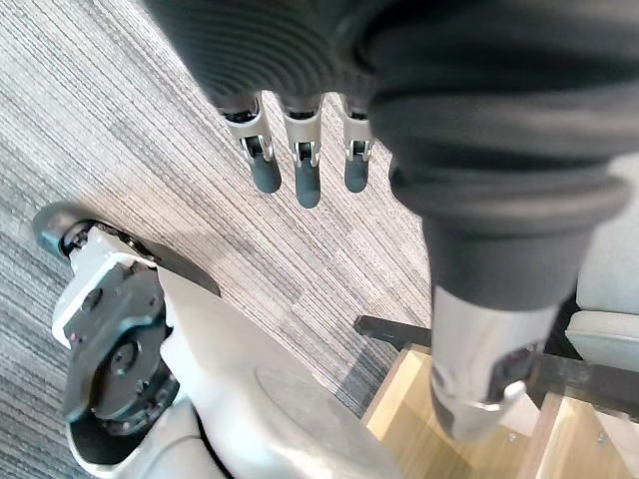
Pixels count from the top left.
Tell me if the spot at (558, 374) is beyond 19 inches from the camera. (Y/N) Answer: N.
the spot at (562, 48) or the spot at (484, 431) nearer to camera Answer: The spot at (562, 48).
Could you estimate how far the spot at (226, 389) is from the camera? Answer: About 2.9 inches.
